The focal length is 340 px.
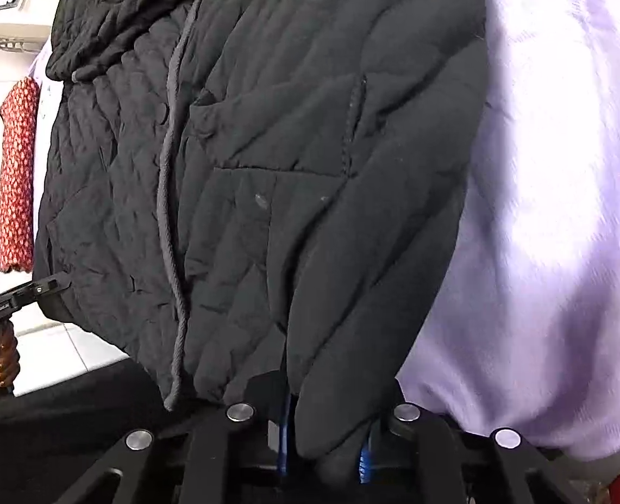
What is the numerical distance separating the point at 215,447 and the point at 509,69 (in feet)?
0.489

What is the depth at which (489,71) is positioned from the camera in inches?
3.88

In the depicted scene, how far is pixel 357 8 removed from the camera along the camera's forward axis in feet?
0.311

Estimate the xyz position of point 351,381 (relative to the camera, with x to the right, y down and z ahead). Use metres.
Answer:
(0.011, 0.034, 0.082)

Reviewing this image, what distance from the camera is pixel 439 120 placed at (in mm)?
80

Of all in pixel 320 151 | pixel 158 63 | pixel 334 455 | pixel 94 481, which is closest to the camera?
pixel 94 481

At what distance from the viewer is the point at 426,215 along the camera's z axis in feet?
0.268

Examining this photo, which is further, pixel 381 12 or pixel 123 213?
pixel 123 213

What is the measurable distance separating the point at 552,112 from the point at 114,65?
338 mm

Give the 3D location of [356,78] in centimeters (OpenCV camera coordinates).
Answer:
(1.5, -5.6, 9.7)

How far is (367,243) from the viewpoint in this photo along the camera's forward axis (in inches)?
3.36

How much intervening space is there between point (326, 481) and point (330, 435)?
15 mm

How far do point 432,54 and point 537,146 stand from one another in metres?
0.048

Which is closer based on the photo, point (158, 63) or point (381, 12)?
point (381, 12)

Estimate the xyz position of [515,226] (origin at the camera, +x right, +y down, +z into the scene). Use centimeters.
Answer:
(7.0, -0.9, 10.0)

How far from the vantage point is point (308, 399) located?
3.28 inches

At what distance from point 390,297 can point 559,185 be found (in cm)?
7.2

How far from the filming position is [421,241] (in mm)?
82

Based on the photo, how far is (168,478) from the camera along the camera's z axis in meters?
0.062

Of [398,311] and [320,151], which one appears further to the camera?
[320,151]

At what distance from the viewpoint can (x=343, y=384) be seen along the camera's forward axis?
0.082 meters

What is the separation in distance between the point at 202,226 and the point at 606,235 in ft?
0.590

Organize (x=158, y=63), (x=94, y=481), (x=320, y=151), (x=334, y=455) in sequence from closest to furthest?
1. (x=94, y=481)
2. (x=334, y=455)
3. (x=320, y=151)
4. (x=158, y=63)
